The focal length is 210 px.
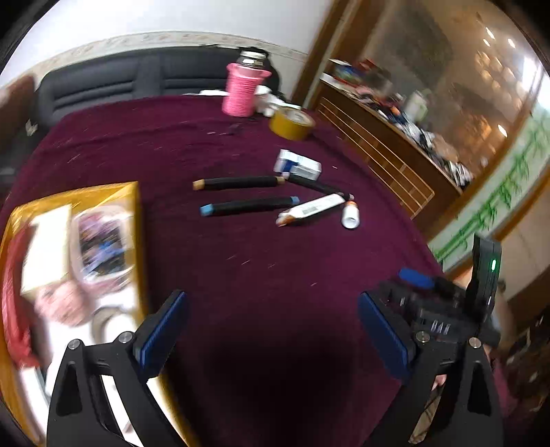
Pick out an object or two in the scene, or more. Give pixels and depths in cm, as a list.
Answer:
- small bottle (350,216): 33.5 cm
- white box (297,166): 37.2 cm
- tube (311,210): 30.3 cm
- maroon tablecloth (275,275): 24.9 cm
- yellow tape (292,122): 46.7 cm
- gold tray (132,219): 18.4 cm

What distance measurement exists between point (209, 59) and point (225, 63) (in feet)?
0.388

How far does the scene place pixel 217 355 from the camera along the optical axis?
172 mm

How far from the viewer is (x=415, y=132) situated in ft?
2.697

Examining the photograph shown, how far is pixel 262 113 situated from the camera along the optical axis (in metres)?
0.555

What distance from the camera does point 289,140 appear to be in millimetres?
489

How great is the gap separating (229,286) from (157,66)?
4.653 feet

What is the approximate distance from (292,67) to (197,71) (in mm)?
881

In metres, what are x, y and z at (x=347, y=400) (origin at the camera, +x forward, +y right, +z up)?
(0.170, 0.080, -0.189)

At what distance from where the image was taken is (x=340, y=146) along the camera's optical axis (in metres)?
0.555

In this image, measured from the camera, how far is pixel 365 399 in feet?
0.567

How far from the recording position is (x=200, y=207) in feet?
0.910

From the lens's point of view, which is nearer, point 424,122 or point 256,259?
point 256,259

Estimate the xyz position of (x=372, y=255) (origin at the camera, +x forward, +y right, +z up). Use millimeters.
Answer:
(324, 162, -41)

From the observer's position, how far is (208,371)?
0.158m

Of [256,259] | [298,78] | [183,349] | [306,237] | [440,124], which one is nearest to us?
[183,349]

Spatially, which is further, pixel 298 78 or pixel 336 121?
pixel 298 78

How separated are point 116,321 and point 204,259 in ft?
0.408
